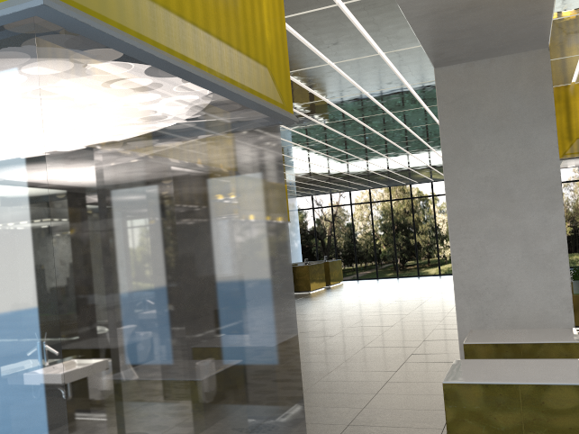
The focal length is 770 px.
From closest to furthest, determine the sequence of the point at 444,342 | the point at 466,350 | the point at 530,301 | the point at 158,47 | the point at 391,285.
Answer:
the point at 158,47, the point at 466,350, the point at 530,301, the point at 444,342, the point at 391,285

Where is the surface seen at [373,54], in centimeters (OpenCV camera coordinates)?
(137, -289, 1509)

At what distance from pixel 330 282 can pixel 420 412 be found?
36463 millimetres

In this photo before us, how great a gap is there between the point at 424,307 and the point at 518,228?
662 inches

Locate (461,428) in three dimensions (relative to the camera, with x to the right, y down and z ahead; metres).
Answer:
(1.57, 2.06, 8.24)

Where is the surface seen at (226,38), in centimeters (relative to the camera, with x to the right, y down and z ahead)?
(-51, -144, 644)

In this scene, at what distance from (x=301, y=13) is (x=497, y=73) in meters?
3.88

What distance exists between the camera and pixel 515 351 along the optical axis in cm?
1104

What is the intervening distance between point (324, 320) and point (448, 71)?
14.6m

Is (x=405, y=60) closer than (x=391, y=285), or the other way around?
(x=405, y=60)

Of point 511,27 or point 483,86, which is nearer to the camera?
point 511,27

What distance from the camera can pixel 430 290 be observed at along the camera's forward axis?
130ft

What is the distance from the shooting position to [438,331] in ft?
74.2

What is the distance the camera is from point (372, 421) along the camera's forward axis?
11.8m

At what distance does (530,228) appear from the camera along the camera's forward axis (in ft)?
45.9

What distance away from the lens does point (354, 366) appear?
17.0m

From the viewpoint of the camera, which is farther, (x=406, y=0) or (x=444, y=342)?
(x=444, y=342)

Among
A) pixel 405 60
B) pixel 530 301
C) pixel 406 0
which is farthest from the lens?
pixel 405 60

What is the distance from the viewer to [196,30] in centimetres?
578

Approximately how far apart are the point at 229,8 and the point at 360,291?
36.4 meters

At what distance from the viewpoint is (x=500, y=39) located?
1288cm

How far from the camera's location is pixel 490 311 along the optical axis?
556 inches

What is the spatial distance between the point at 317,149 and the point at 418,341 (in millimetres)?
10047
